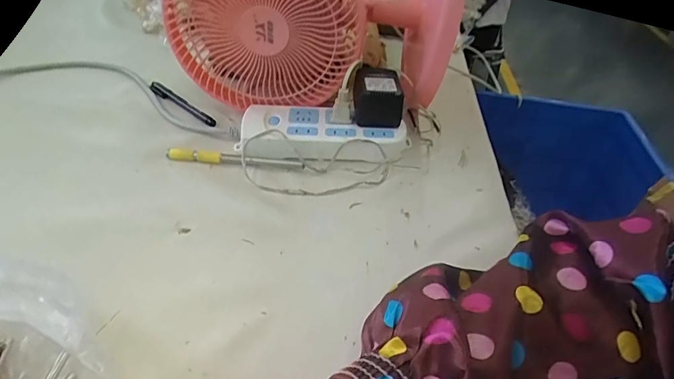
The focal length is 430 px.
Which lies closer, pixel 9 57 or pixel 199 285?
pixel 199 285

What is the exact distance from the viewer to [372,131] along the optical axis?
0.49 meters

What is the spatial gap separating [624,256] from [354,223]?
0.22 m

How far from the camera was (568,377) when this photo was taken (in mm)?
248

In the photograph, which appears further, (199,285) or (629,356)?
(199,285)

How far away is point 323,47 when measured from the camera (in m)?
0.50

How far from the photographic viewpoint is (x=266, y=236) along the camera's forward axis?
1.295ft

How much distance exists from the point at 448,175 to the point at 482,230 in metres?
0.08

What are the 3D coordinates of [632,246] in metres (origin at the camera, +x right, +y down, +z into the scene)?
(0.181, 0.035, 0.265)

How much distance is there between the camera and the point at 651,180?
141.4cm

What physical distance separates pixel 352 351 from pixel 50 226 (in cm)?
29.9

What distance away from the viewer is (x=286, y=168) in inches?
18.50

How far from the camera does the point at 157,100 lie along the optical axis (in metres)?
0.56

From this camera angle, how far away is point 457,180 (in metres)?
0.47

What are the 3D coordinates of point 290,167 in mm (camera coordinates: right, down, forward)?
(-51, -24, 468)

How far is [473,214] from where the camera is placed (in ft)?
1.40

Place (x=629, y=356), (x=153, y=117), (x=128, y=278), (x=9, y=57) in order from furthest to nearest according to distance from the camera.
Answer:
(x=9, y=57) → (x=153, y=117) → (x=128, y=278) → (x=629, y=356)

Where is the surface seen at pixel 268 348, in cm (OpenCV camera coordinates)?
(-5.0, 11.6, 31.5)

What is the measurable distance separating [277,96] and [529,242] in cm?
34.6

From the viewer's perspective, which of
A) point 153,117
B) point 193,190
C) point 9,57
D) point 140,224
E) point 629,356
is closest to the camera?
point 629,356

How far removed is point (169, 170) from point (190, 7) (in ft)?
0.62

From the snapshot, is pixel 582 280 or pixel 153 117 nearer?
pixel 582 280

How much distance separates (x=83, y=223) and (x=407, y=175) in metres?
0.32
